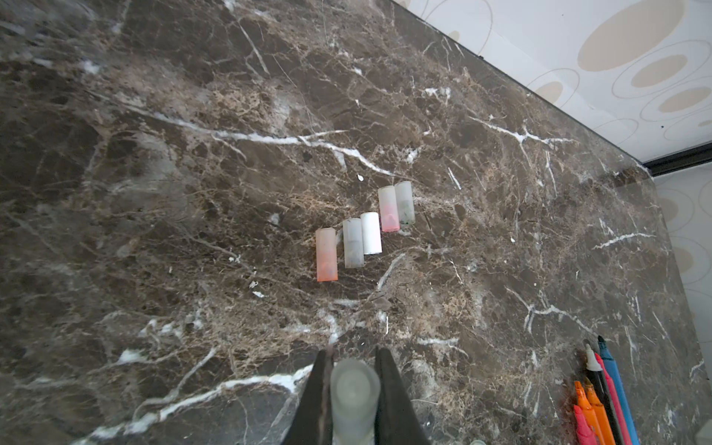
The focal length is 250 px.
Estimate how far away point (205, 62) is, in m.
0.184
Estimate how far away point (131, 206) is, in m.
0.147
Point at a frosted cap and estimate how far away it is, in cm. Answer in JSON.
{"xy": [355, 392], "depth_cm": 7.0}
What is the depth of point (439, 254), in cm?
24.3
